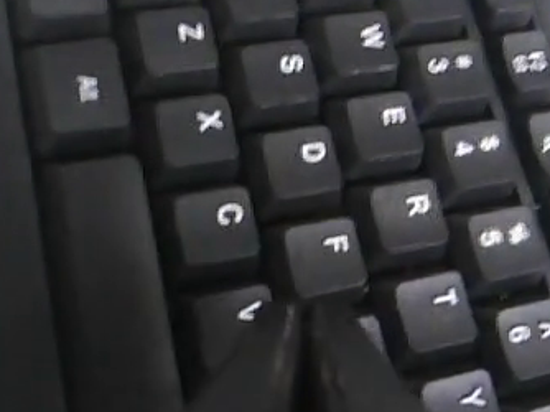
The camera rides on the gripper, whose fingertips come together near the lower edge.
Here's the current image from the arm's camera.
Along the tool axis, the keyboard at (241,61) sits beyond the tool tip by 6 cm.
The lateral move that lines the hand up with the keyboard is 1 cm to the left.
